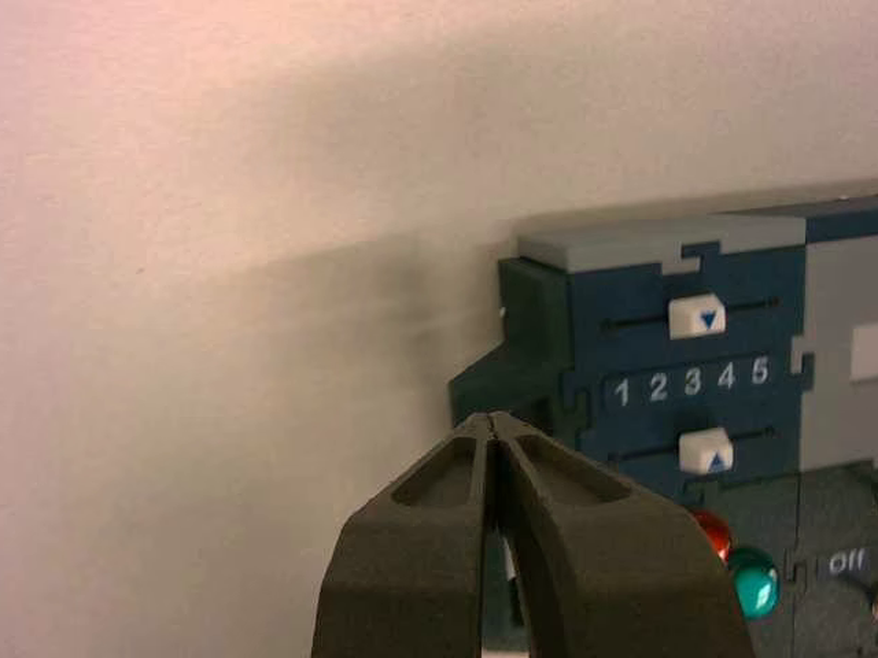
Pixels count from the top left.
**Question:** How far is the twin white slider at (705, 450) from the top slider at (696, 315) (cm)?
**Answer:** They're about 5.4 cm apart.

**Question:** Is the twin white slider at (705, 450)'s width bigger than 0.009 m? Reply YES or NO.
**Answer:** YES

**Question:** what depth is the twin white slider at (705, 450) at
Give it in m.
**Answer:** Close to 0.230 m.

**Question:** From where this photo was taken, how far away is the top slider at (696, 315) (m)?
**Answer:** It's roughly 0.217 m from the lens.

